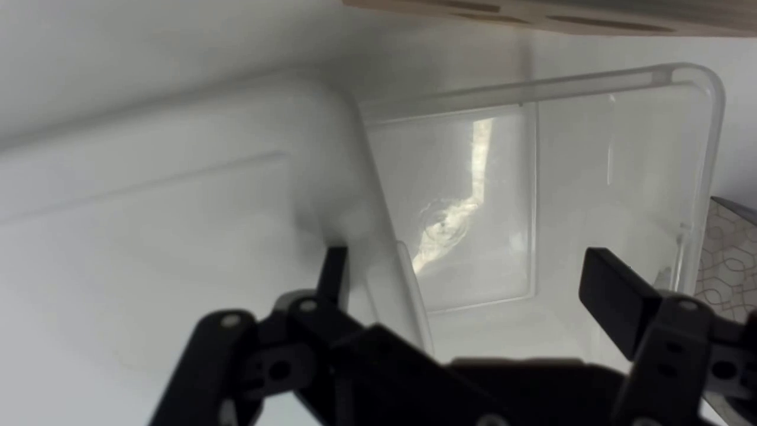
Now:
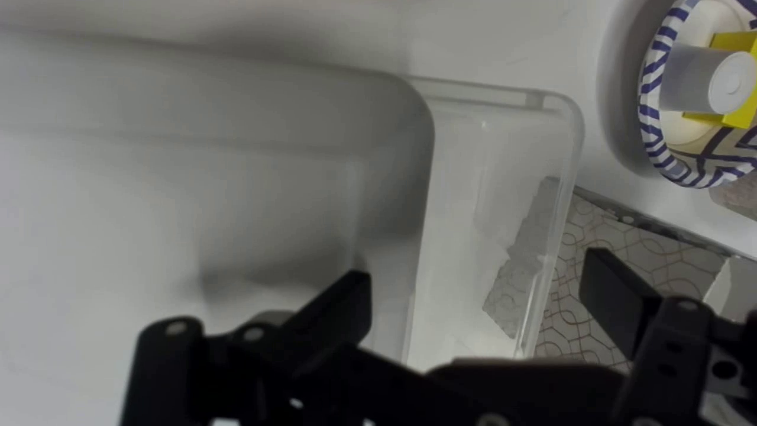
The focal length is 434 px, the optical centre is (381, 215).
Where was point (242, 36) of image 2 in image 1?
[431, 85]
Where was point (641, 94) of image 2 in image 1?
out of view
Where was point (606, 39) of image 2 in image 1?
out of view
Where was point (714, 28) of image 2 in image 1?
out of view
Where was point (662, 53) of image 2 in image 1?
out of view
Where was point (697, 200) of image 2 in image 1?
out of view
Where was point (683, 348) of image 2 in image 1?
on the gripper
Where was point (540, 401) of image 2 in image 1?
on the gripper
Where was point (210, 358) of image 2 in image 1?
on the gripper
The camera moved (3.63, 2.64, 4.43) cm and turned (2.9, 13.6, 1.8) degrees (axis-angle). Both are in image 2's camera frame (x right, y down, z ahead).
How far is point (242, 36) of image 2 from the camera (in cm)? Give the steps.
Same point in image 1: (431, 85)
Lens distortion: small
With the camera's turn undone = (431, 85) rotated by (-2.9, -13.6, -1.8) degrees = (324, 109)
Parallax in x = 324 - 242 = 82 px
Pixels from centre = 324 - 381 = -57 px
Depth = (focal length * move right - pixels from centre * move ahead) / parallax = (434 * 3.63 - (-57) * 4.43) / 82 = (1575.42 - (-252.51)) / 82 = 1827.93 / 82 = 22.3 cm
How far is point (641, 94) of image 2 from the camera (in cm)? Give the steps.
Same point in image 1: out of view, so can't triangulate
Depth ≈ 26.8 cm
